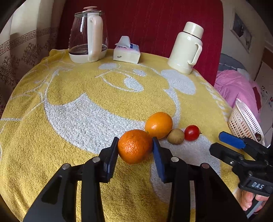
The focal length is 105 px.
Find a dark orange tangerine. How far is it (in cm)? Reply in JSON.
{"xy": [135, 148], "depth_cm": 9.5}
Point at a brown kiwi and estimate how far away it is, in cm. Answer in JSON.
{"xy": [175, 136], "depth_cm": 14.3}
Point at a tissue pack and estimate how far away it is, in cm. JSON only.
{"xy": [127, 51], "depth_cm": 31.4}
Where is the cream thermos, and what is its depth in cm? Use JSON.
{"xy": [186, 48], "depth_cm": 32.9}
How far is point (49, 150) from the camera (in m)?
0.10
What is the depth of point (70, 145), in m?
0.12
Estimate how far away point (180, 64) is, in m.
0.39
